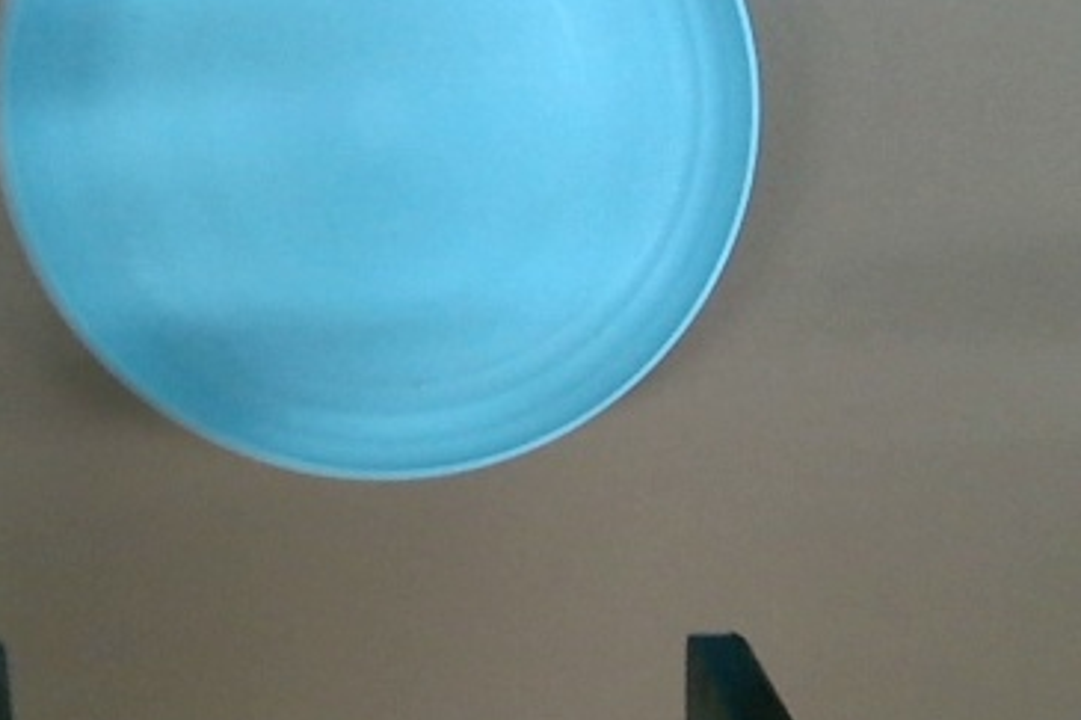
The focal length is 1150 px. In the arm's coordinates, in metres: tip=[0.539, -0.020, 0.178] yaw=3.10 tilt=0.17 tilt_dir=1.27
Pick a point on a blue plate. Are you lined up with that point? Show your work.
Blue plate: at (377, 105)
Going straight down, the gripper lands at: (411, 272)
Error right in the image ≈ -0.009 m
Error up in the image ≈ 0.049 m
Image right, in the arm's axes = (cos(yaw), sin(yaw)) = (cos(3.10), sin(3.10)) = (-0.999, 0.042)
Image up, in the arm's axes = (-sin(yaw), cos(yaw)) = (-0.042, -0.999)
Move = error right * image right + error up * image up = -0.009 * (-0.999, 0.042) + 0.049 * (-0.042, -0.999) = (0.007, -0.049) m
Goal = tip + move = (0.539, -0.020) + (0.007, -0.049) = (0.546, -0.069) m
Length of the move = sqrt(0.007^2 + (-0.049)^2) = 0.049 m
Lined up (within 0.02 m)? 0.049 >= 0.02, so no
